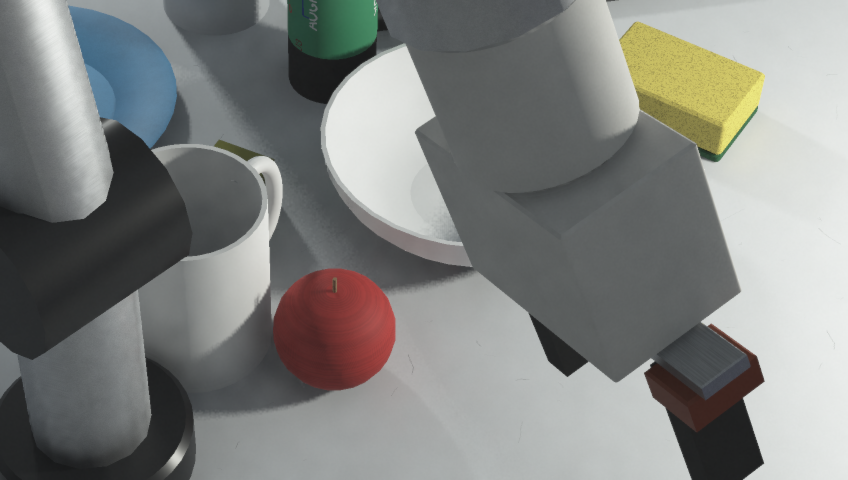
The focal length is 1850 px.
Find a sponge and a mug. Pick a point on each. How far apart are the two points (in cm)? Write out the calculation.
Sponge: at (691, 88), depth ≈ 122.4 cm
Mug: at (220, 289), depth ≈ 101.7 cm
Gap in the image plane ≈ 31.6 cm
Depth gap = 122.4 - 101.7 = 20.7 cm
Total distance = √(gap in the image plane² + depth gap²) = √(31.6² + 20.7²) = 37.8 cm
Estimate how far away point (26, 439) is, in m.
1.002
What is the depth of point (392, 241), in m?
1.111
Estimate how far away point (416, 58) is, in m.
0.521
